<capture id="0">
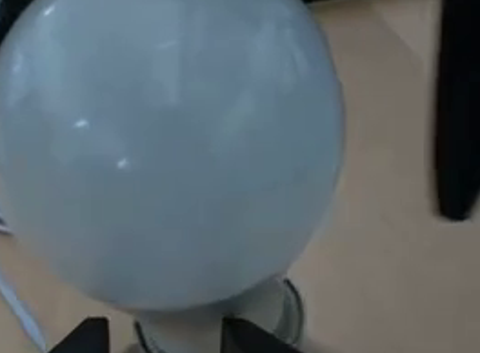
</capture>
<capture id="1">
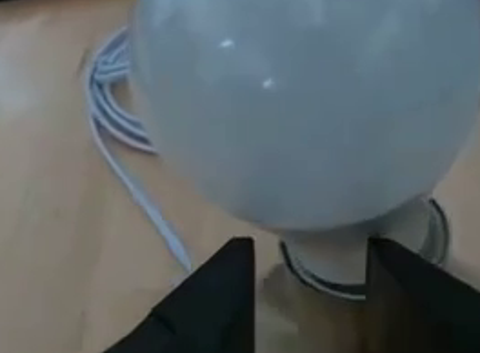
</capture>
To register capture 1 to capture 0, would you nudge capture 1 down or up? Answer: down
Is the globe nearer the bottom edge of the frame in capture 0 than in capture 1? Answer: yes
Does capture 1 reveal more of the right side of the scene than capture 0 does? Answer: no
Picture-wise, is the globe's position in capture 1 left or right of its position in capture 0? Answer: right
